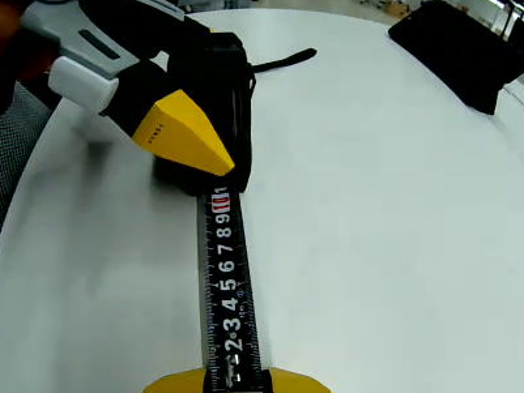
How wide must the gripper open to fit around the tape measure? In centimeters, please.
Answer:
2.0 centimetres
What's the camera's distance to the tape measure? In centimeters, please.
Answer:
10.8 centimetres
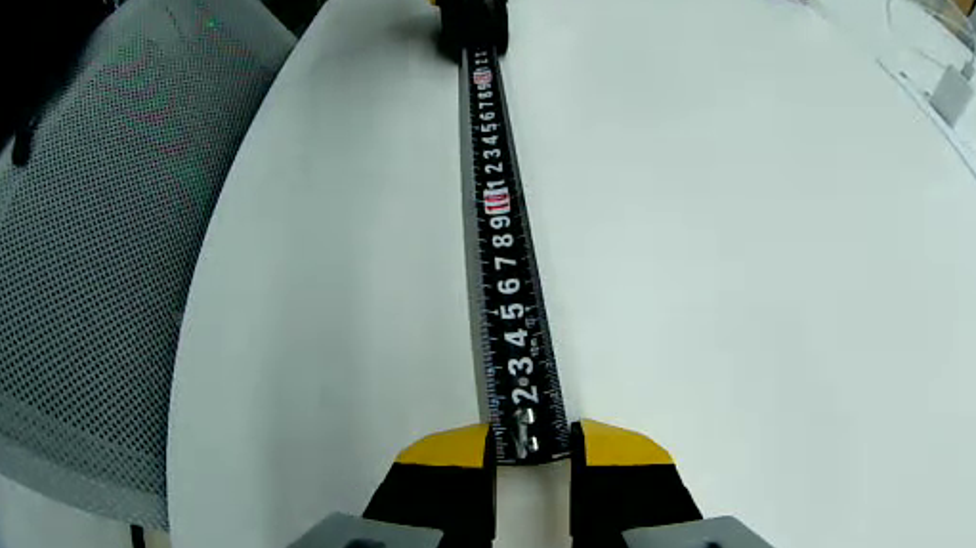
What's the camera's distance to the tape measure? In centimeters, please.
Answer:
11.5 centimetres
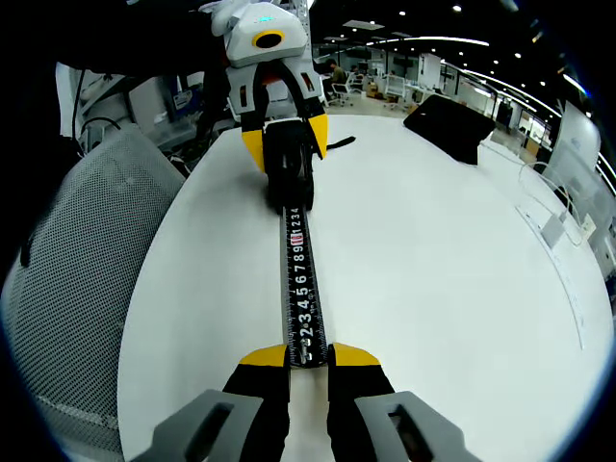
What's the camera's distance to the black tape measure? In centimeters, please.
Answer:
11.5 centimetres
